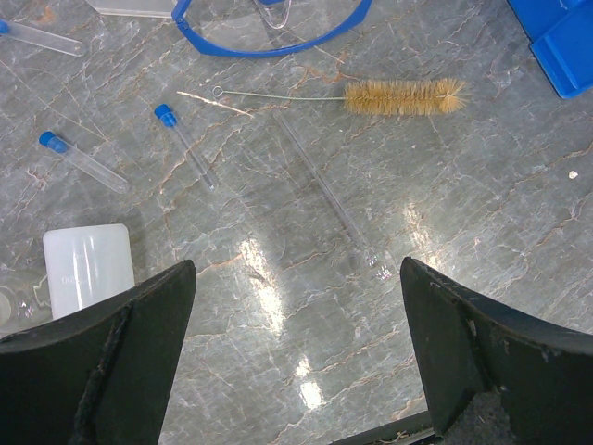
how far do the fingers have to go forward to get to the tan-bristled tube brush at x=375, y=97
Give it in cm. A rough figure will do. Around 18 centimeters
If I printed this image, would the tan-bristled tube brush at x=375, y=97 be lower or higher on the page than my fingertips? Higher
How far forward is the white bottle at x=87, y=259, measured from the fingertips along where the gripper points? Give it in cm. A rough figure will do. Around 7 centimeters
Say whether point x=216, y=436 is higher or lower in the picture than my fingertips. Lower
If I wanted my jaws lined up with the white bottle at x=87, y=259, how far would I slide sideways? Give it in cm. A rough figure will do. Left: 16 centimeters
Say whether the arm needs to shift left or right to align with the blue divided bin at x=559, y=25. Right
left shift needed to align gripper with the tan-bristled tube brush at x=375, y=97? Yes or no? No
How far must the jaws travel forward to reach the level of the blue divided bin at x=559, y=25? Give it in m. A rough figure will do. Around 0.20 meters
